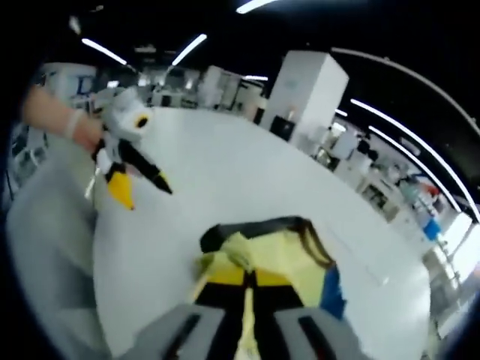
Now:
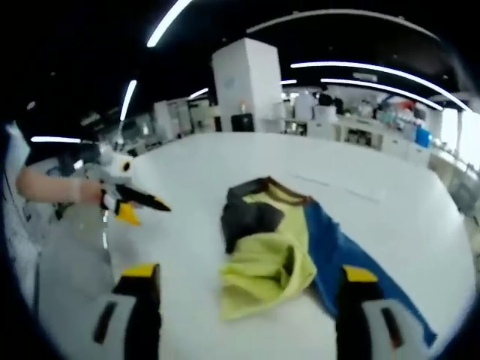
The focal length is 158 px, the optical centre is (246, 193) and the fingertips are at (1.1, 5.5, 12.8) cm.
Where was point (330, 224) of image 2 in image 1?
[340, 299]
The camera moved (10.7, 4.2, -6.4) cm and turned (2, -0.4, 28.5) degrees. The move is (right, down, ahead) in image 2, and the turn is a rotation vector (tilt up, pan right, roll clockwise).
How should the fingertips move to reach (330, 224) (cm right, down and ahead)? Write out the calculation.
In image 1: (340, 299)
Lens distortion: too large to triangulate
Depth: about 28.4 cm
Right of the camera: about 17.0 cm
Down from the camera: about 6.3 cm
From the fingertips = (right, down, depth) - fingertips = (17.0, 6.3, 28.4) - (1.1, 5.5, 12.8) = (15.9, 0.8, 15.6) cm
Between the fingers? no
